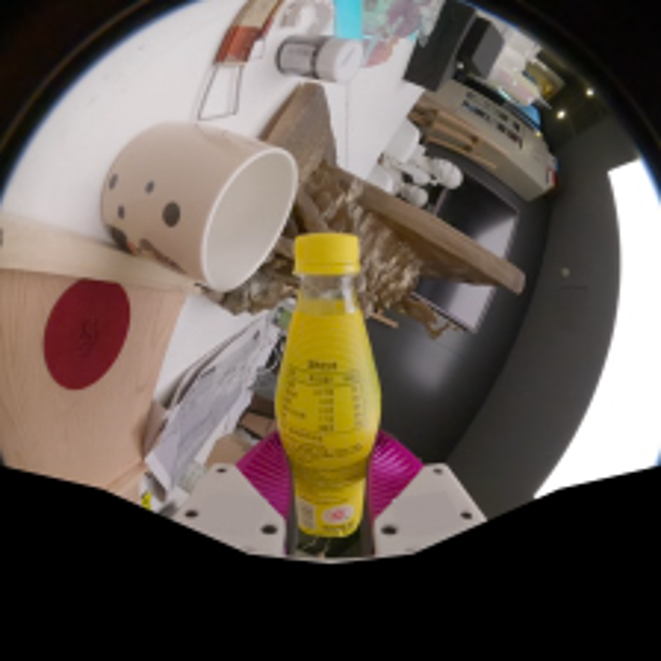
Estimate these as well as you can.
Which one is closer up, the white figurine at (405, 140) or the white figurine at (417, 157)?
The white figurine at (405, 140)

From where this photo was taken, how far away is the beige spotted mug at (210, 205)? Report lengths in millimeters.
80 millimeters

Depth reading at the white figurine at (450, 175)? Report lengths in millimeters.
1783 millimeters

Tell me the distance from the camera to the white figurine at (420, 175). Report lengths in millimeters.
1874 millimeters

